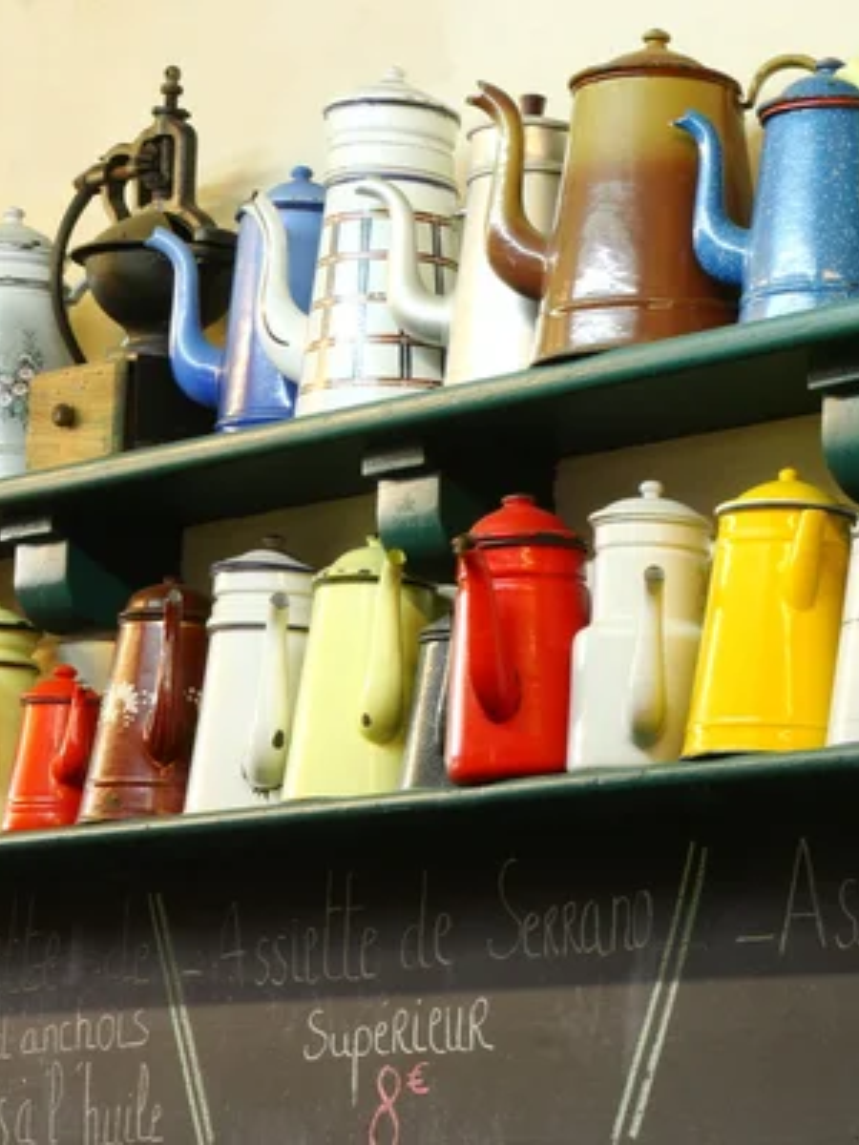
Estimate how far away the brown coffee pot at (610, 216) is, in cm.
360.4
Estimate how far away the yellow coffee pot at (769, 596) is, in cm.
334.2
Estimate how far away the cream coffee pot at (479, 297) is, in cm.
384.2
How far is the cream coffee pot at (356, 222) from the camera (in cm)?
401.7
